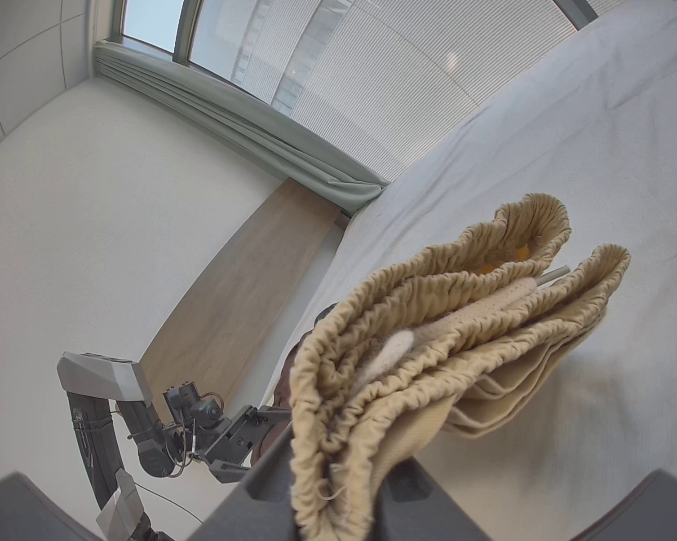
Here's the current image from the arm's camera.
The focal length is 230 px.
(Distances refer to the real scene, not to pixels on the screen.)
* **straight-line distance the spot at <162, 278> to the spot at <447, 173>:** 115.7 centimetres
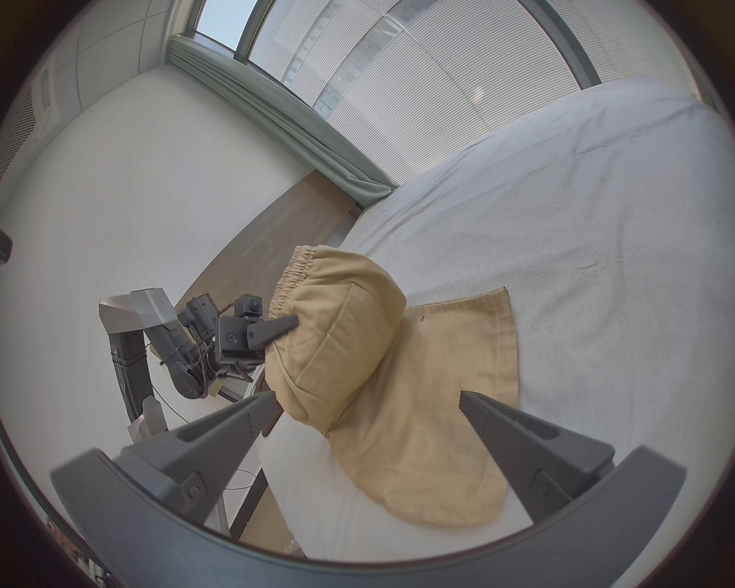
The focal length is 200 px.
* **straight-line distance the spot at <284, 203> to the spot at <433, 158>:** 96.5 centimetres
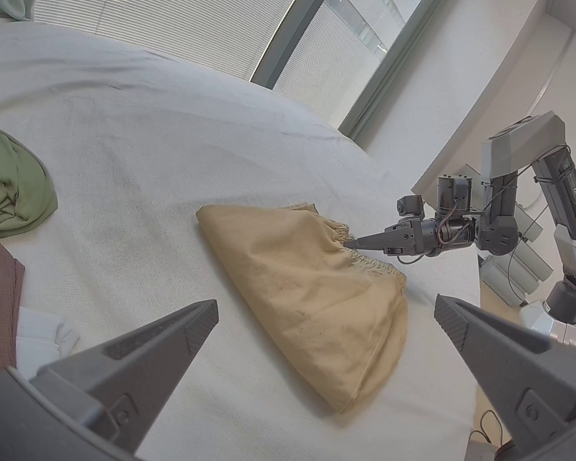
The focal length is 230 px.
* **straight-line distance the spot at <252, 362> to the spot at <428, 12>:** 247.4 centimetres
